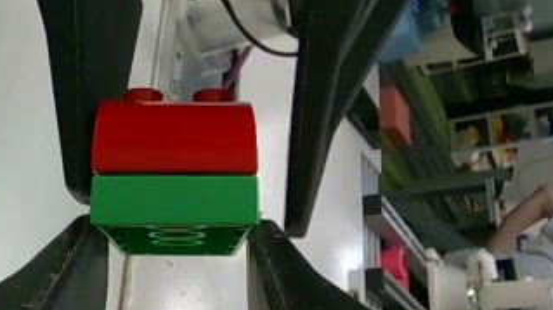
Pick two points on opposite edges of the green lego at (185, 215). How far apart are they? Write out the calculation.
True size ≈ 3.2 cm
Endpoints: (91, 215), (259, 215)
Size in the image = 259 - 91 = 168 px
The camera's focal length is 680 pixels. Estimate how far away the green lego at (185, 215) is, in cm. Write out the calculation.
Distance from the camera = focal length · true size / size in the image = 680 · 3.2 / 168 = 13.0 cm
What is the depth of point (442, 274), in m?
1.134
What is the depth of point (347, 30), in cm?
13.9
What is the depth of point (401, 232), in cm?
100.2
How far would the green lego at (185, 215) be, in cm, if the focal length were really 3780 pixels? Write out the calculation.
Distance from the camera = focal length · true size / size in the image = 3780 · 3.2 / 168 = 72.0 cm
